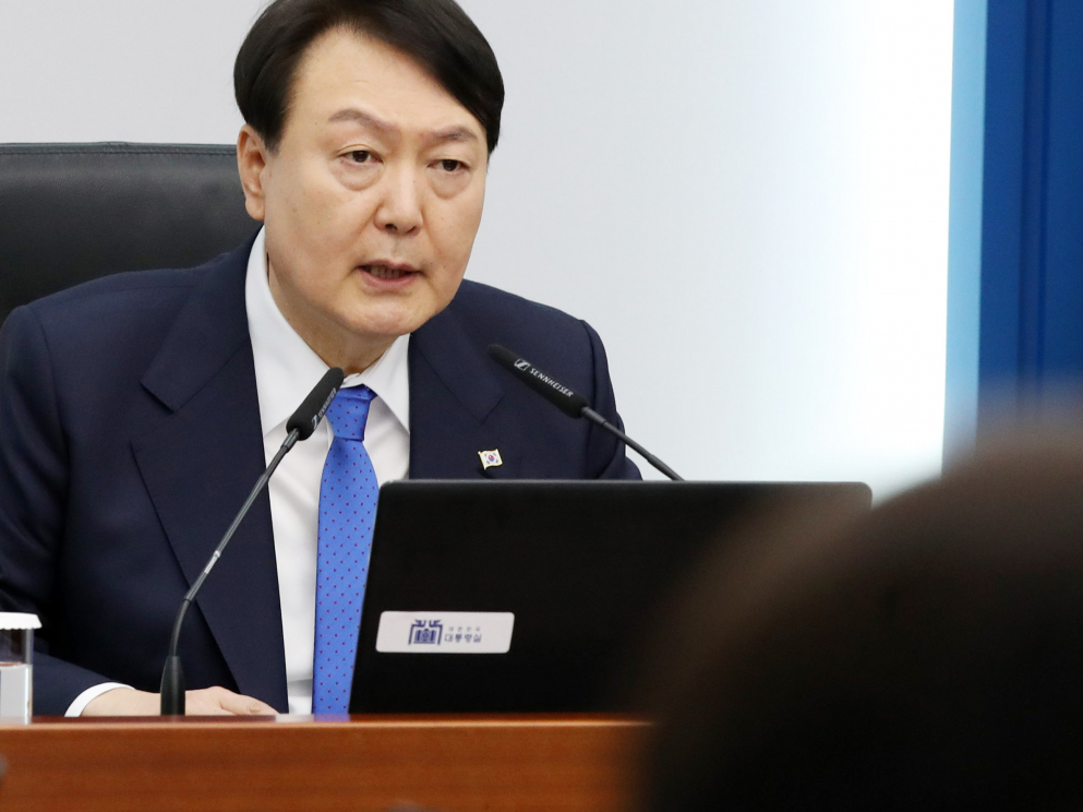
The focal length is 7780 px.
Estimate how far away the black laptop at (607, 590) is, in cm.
392.7
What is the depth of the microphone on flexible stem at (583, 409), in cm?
412.3
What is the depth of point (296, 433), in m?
4.054
